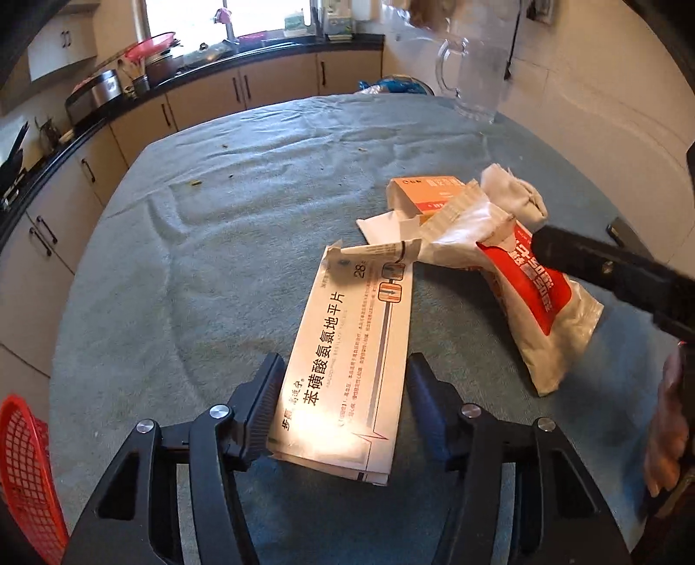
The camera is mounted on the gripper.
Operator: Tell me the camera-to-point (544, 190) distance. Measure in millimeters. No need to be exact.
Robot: Roughly 228mm.
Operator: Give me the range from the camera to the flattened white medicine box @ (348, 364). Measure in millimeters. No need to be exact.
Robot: Maybe 110mm.
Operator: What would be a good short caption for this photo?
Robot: Gripper reaching for a medicine box in a kitchen
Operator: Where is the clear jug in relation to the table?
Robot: The clear jug is standing on the far end of the table, near the tiled wall.
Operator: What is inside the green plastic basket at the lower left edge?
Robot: The plastic basket at the lower left is red, not green, and its contents can't be made out.
